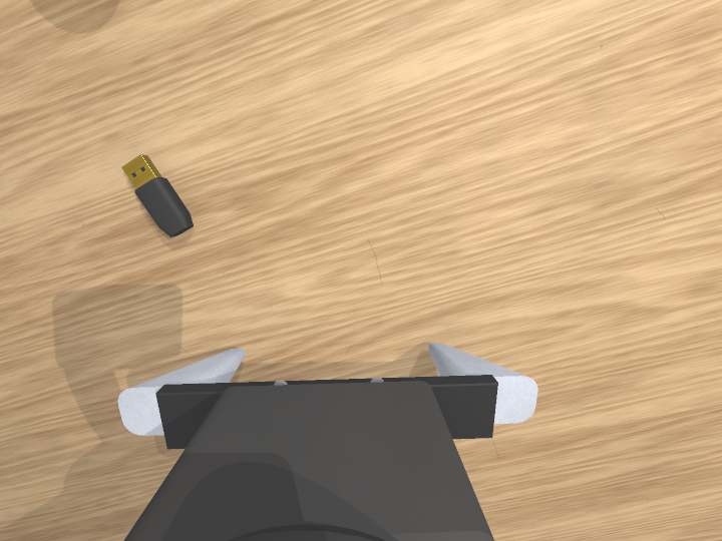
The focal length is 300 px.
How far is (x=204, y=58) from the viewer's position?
0.131 metres

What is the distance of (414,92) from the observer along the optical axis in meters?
0.132

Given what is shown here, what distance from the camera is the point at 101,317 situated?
164mm

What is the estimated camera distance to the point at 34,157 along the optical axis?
0.471 ft

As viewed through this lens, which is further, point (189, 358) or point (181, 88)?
point (189, 358)

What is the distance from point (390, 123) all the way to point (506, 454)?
197mm

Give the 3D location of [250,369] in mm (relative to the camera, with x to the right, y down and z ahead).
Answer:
(-63, 56, 169)

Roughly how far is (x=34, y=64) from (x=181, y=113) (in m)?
0.067

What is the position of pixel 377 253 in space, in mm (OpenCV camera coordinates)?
(8, -8, 150)

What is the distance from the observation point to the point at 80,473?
192mm

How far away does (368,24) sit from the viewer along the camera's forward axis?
0.413 ft

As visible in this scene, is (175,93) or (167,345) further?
(167,345)

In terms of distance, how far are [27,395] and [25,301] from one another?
0.204 feet

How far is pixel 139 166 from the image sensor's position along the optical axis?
13.6cm

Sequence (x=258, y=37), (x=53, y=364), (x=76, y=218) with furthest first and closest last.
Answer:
(x=53, y=364), (x=76, y=218), (x=258, y=37)

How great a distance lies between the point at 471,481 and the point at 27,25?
1.068 feet

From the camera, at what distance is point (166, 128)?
0.139 meters

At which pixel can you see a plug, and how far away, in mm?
[158, 196], 137 mm
